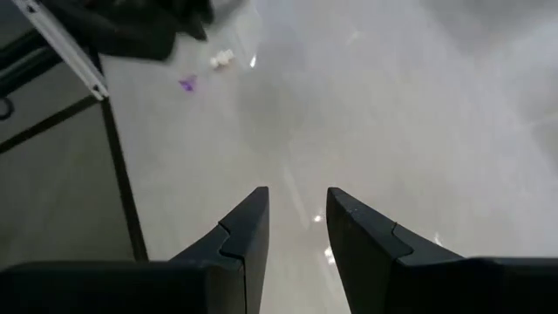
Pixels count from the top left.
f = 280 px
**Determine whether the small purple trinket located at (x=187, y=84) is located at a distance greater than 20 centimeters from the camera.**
Yes

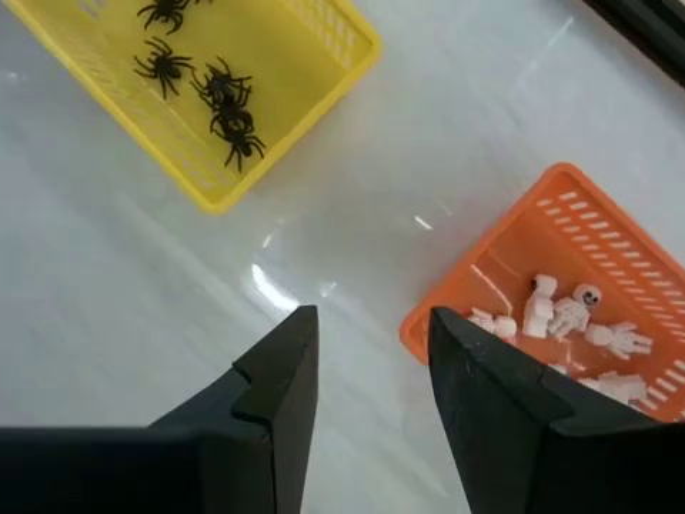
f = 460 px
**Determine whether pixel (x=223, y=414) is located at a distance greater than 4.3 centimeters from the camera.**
Yes

